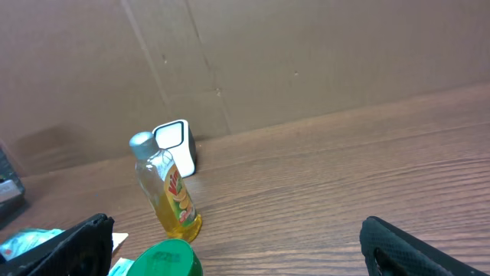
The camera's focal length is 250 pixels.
Given the green-lidded jar and the bottle at 161,180, return the one farther from the camera.
The bottle.

How wide is the bottle at 161,180, for grasping purposes?
Approx. 50 mm.

Could you work out the distance between the bottle at 161,180 and the green-lidded jar at 169,260?
Approx. 112 mm.

